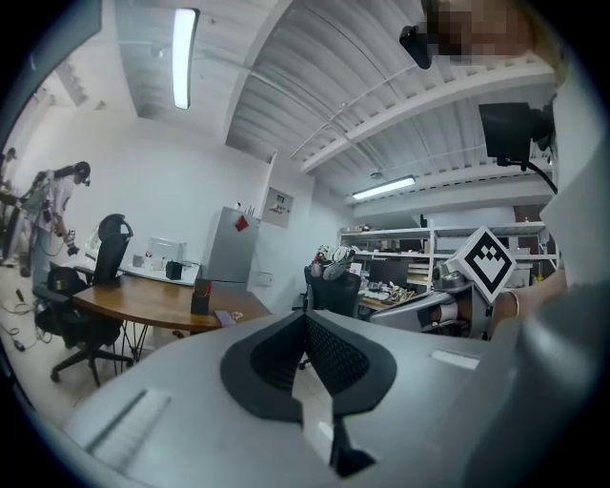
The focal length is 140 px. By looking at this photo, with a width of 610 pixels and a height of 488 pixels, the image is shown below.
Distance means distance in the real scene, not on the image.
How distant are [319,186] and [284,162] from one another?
1.07 m

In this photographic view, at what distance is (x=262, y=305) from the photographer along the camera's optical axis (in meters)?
0.90

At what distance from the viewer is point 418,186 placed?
7.746 ft

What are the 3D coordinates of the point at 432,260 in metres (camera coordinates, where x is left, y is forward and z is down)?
(-1.956, 1.789, 0.295)

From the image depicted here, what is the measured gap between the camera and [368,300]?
59.76 inches

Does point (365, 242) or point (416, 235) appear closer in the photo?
point (416, 235)

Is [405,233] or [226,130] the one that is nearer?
[226,130]

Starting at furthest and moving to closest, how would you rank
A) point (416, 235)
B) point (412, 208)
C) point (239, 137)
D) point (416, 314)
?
point (412, 208) → point (416, 235) → point (239, 137) → point (416, 314)

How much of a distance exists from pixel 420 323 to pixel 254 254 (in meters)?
2.21

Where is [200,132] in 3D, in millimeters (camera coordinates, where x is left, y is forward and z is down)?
(1713, 1708, -1784)

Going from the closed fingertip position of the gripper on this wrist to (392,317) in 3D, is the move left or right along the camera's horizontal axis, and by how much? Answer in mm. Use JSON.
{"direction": "right", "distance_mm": 84}

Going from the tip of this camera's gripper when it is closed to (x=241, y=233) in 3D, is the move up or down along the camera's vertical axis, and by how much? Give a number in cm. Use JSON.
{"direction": "up", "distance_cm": 14.6}

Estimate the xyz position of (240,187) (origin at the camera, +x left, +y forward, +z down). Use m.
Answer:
(1.058, 2.162, -0.892)

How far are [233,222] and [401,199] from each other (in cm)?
351.1

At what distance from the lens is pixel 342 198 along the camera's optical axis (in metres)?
3.74

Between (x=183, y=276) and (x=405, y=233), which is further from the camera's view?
(x=405, y=233)

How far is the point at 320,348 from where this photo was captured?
0.08 meters

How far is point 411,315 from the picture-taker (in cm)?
11.7

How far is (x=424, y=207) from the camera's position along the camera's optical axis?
2.54 meters

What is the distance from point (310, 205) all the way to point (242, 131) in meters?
1.82

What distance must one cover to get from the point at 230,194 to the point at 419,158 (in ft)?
10.43

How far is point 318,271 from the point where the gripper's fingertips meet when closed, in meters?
1.11

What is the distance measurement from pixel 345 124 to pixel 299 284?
2720mm

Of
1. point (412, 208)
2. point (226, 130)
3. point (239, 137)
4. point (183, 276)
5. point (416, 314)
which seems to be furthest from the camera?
point (412, 208)

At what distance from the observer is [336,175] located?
2.94 m

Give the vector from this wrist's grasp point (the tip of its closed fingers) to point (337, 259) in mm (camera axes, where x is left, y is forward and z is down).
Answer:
(-257, 1037, 94)

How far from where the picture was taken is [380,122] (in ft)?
4.23
